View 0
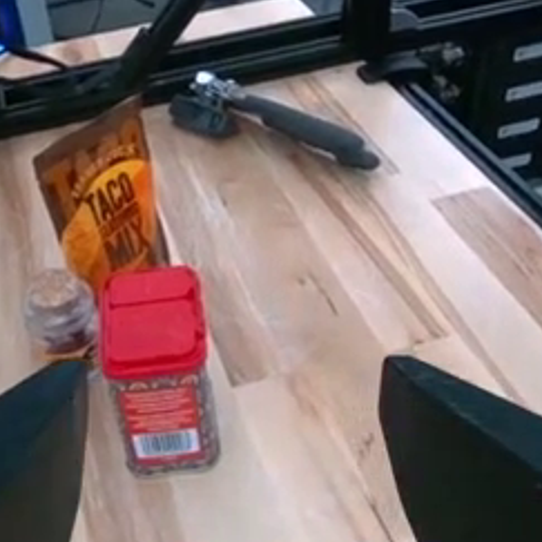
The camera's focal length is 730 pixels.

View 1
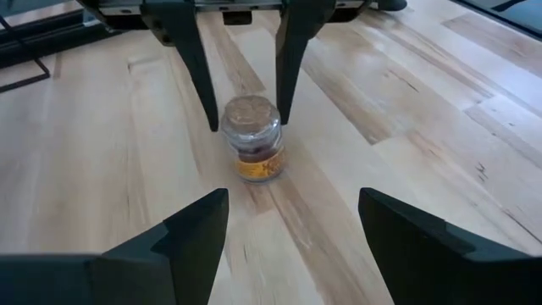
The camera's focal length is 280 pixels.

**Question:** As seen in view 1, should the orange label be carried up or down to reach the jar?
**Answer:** Up

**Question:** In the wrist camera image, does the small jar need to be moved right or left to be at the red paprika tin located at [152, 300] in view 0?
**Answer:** Right

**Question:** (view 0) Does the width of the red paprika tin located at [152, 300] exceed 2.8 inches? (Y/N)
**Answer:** N

